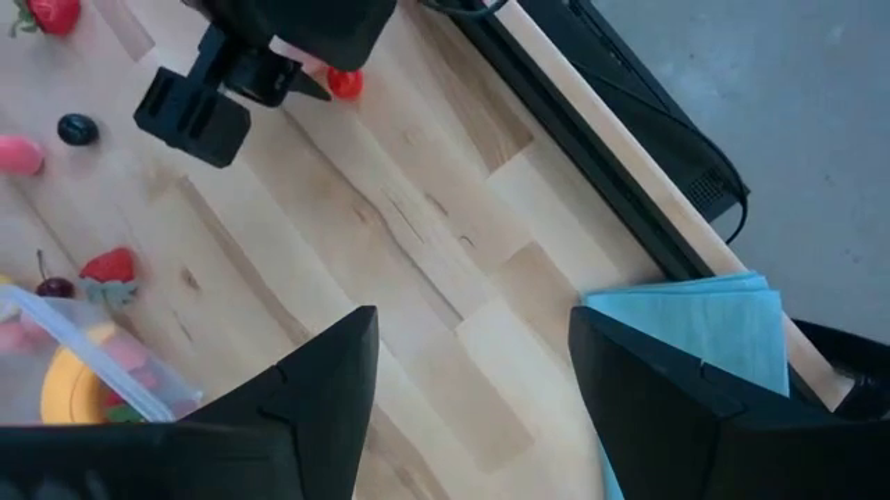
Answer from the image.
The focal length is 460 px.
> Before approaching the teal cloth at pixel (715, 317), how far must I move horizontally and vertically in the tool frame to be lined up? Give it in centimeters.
16 centimeters to the right, then 8 centimeters down.
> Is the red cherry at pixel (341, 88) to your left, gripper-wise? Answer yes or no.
Yes.
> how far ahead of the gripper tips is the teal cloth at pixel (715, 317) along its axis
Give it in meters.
0.15 meters.
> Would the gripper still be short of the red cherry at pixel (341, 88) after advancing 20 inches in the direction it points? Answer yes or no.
No.
